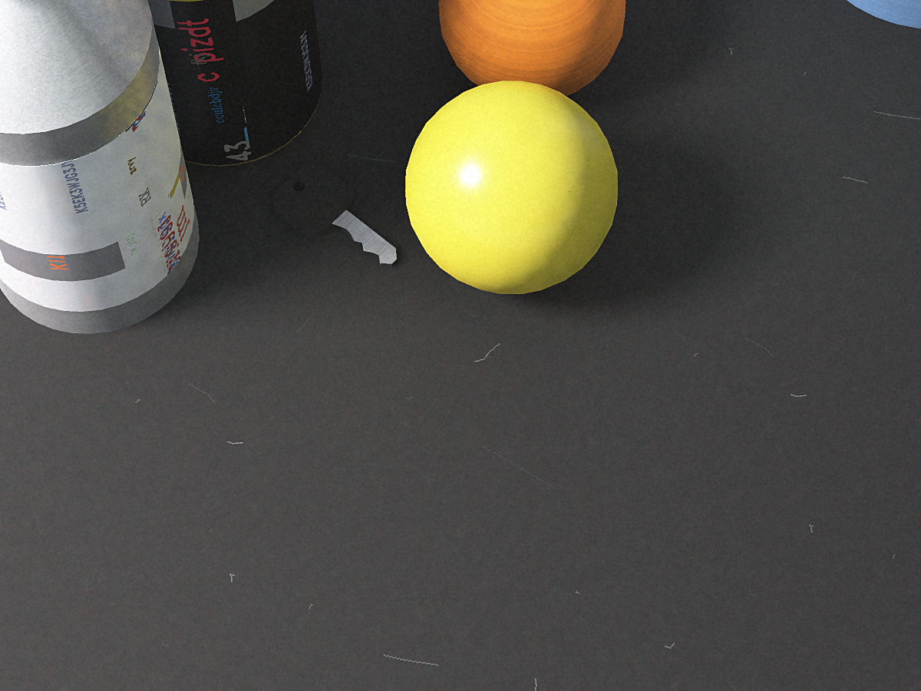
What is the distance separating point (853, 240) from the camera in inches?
30.26

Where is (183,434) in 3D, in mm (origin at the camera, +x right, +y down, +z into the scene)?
(-87, 28, 740)

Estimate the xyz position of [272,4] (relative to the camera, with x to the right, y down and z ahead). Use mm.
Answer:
(-57, -104, 719)

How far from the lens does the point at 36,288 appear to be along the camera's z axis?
2.411 ft

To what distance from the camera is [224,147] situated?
30.36 inches

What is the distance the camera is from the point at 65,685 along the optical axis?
2.303 ft

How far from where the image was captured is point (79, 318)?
2.454ft

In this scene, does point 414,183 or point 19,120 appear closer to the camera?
point 19,120

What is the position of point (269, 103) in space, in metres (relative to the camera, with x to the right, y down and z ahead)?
(-0.061, -0.078, 0.759)

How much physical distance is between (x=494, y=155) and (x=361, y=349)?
0.276 feet

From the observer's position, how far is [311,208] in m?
0.774

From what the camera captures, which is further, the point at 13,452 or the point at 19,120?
the point at 13,452

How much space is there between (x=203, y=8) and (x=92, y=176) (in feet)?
0.210

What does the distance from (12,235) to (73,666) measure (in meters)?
0.130

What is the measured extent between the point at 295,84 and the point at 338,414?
0.109m

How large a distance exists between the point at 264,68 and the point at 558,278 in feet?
0.372

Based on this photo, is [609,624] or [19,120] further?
[609,624]

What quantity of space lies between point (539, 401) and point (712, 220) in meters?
0.087

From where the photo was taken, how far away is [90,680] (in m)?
0.702

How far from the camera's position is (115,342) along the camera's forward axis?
0.756m

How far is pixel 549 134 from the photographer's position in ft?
2.338
